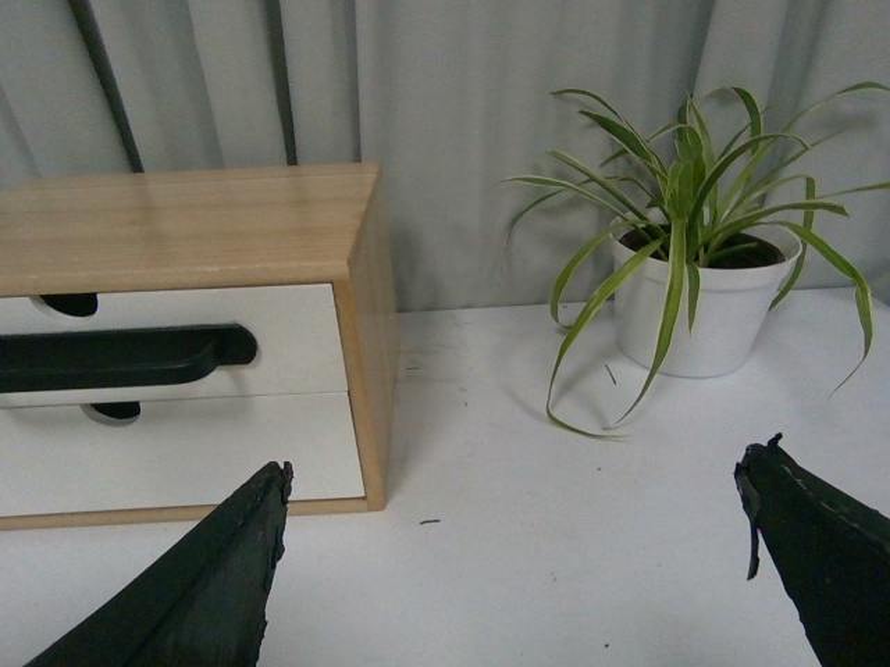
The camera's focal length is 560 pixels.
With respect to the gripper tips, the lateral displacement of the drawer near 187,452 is 8 in to the left.
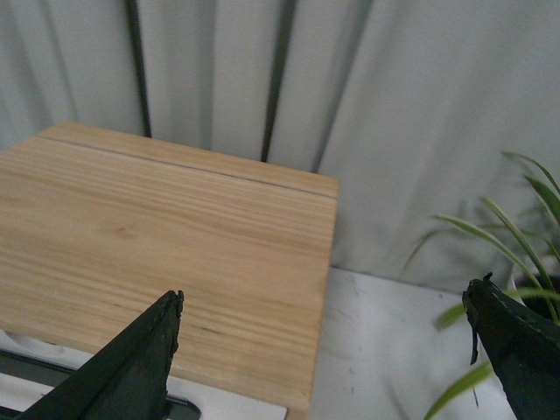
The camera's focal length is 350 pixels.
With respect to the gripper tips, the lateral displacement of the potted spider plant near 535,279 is 12 in to the right.
